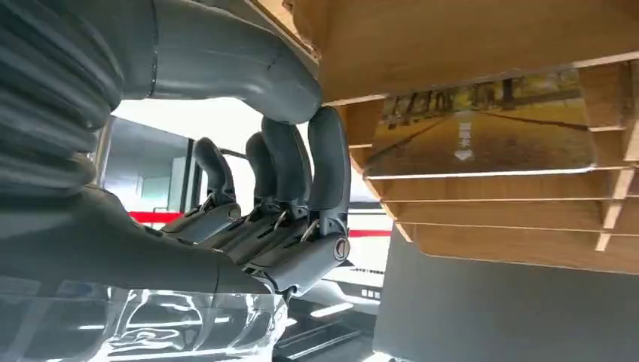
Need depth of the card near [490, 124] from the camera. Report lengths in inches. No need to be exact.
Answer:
3
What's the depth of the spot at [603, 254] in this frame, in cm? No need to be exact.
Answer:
17
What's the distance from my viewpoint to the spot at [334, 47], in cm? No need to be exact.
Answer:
13
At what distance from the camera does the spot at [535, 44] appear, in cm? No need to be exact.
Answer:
9
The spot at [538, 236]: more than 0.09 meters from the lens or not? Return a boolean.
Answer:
True
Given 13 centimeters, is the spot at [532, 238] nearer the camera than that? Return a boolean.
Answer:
False
